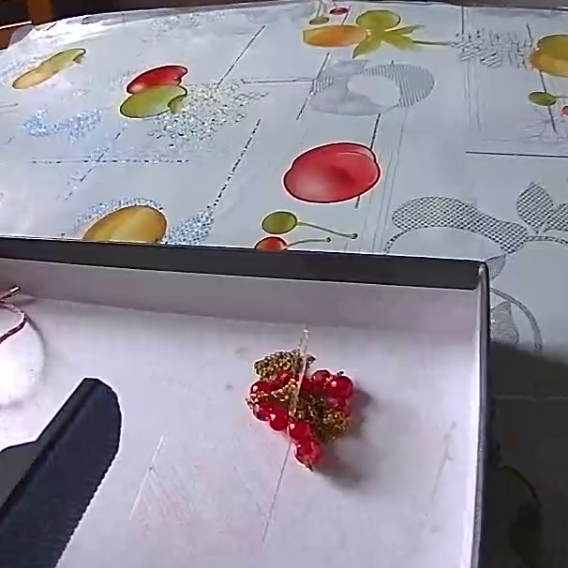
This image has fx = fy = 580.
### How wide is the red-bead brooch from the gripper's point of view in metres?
0.030 m

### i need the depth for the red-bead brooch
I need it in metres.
0.202 m

